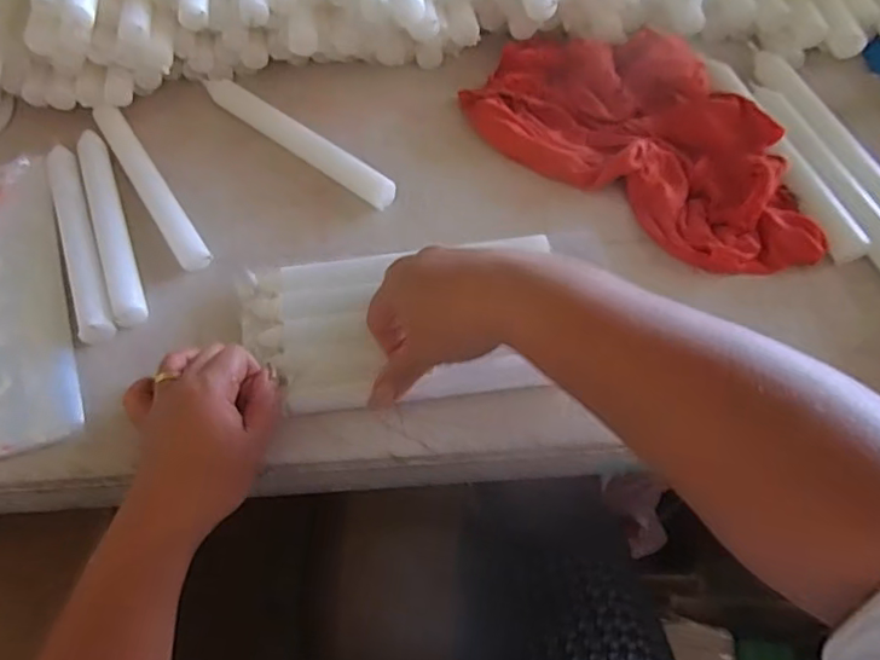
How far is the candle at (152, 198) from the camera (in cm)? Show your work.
Edges: (99, 105), (202, 269)
True size ≈ 14.8 cm
Size in the image = √((202 - 99)² + (269 - 105)²) = 194 px
Focal length ≈ 690 px
Depth = focal length · true size / size in the image = 690 · 14.8 / 194 = 52.6 cm
